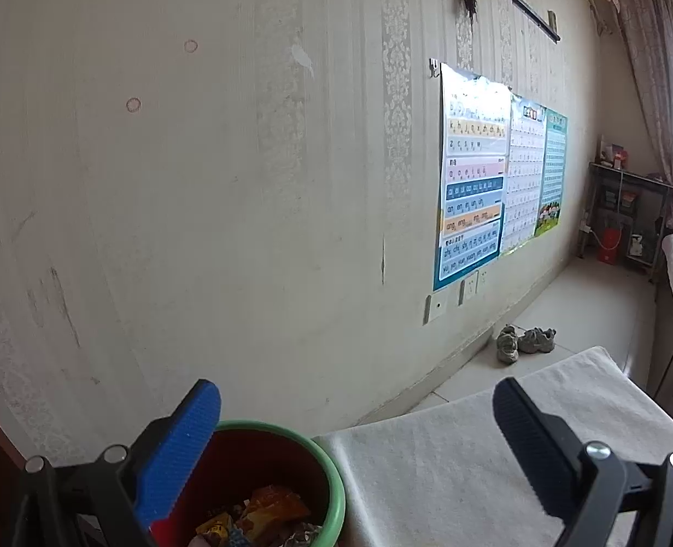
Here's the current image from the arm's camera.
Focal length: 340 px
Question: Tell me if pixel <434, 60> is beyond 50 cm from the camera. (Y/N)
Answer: Y.

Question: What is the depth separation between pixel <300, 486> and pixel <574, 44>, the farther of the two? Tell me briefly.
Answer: Roughly 79.4 cm farther from the camera.

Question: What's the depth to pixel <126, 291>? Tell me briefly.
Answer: 40.3 cm.

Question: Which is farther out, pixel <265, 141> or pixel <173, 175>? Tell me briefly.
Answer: pixel <265, 141>

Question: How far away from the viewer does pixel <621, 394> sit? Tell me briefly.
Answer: I'd say 38.6 cm.

